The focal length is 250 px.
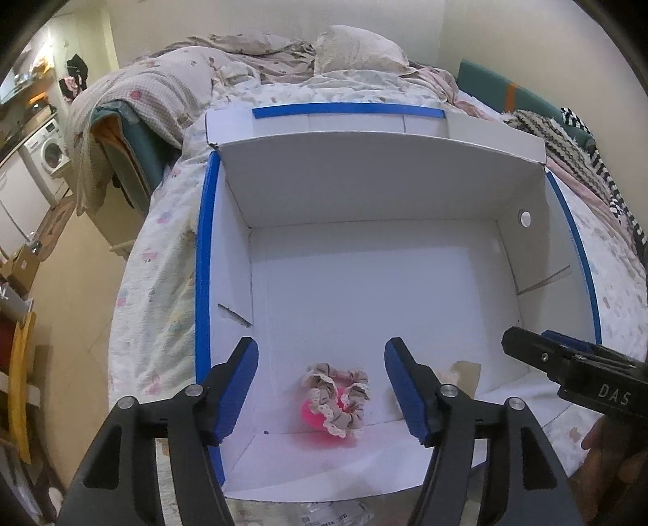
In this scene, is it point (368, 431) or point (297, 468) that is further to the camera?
point (368, 431)

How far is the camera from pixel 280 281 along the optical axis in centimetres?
25.0

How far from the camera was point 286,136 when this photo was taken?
15.6 centimetres

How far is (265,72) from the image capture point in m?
0.840

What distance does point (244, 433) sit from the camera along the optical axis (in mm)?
162

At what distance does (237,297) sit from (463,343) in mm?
230

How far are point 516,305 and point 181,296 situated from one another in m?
0.416

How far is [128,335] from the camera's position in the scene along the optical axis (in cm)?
23.2

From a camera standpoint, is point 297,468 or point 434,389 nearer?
point 434,389

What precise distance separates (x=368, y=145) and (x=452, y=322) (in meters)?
0.195

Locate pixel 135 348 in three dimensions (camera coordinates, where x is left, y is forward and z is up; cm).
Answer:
(22.0, 22.6, -8.6)

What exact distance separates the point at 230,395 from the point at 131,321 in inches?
10.21

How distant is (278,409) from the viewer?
8.09 inches

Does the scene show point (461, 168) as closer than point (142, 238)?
Yes

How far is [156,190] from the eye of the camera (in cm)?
39.3

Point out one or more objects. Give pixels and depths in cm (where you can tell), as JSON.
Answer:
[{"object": "washing machine", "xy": [47, 151]}, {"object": "patterned sheet", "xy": [158, 283], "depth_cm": 25.9}, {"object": "pillow", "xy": [356, 48]}, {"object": "beige lace scrunchie", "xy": [337, 394]}]

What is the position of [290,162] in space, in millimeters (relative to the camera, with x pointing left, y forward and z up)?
(24, 181, 89)

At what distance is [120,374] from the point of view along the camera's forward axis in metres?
0.209
